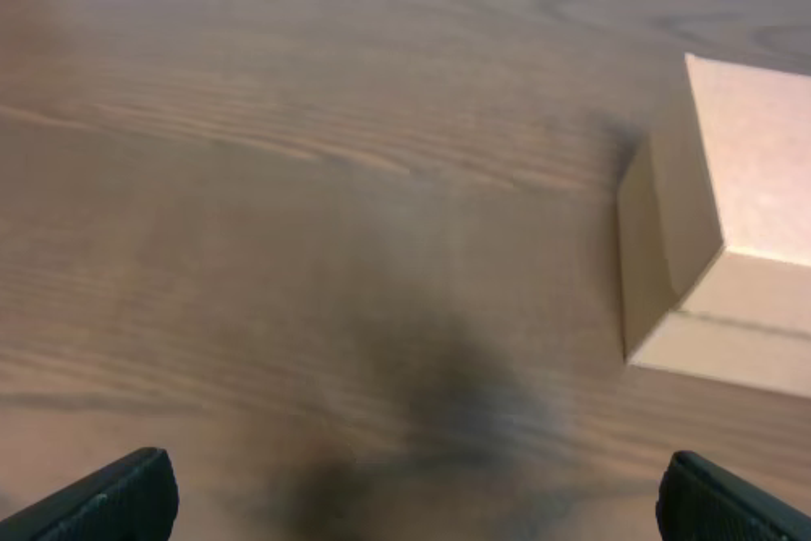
The straight-line distance between the gripper tips and the box located at 774,188 is 203 millimetres.
